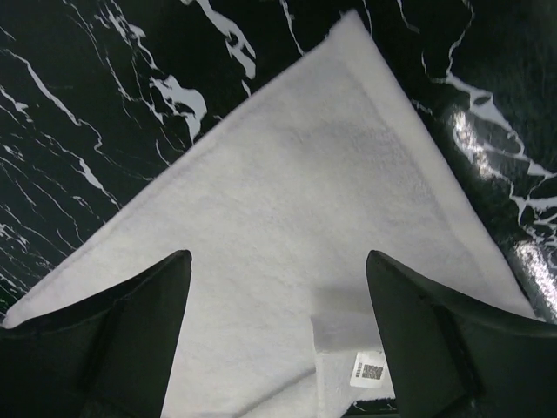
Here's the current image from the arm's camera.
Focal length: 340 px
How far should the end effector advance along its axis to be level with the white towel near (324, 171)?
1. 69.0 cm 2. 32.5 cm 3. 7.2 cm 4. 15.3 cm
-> 3. 7.2 cm
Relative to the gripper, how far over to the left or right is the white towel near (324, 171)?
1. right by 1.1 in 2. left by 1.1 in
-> 1. right by 1.1 in
